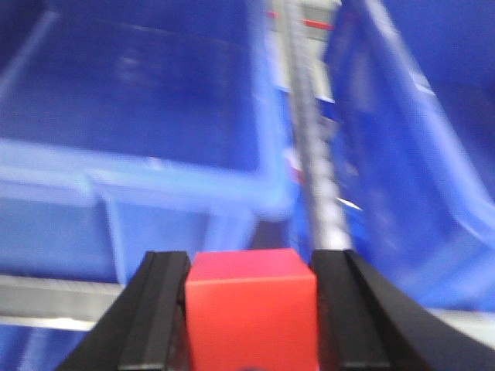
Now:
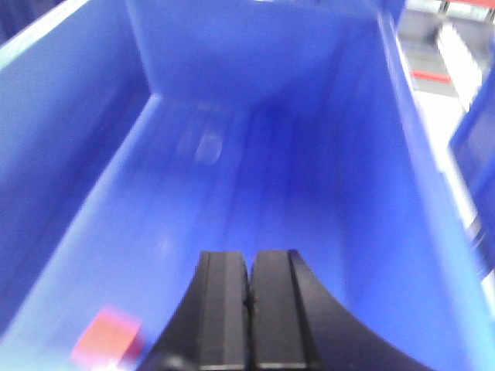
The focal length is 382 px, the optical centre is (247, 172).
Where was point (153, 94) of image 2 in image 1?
[48, 8]
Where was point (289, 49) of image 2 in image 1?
out of view
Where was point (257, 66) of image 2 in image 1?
out of view
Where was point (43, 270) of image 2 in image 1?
out of view
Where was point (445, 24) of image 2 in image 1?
out of view
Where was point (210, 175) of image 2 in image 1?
[108, 80]
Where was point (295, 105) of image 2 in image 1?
[188, 20]
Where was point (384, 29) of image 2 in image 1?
out of view
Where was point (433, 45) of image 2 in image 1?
out of view
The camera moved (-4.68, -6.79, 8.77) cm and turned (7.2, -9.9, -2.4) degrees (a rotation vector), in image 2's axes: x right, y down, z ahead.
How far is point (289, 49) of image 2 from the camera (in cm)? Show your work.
Same point in image 1: out of view, so can't triangulate
Depth by eye ≈ 51.9 cm
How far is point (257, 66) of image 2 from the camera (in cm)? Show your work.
Same point in image 1: out of view, so can't triangulate
Depth by eye ≈ 54.0 cm
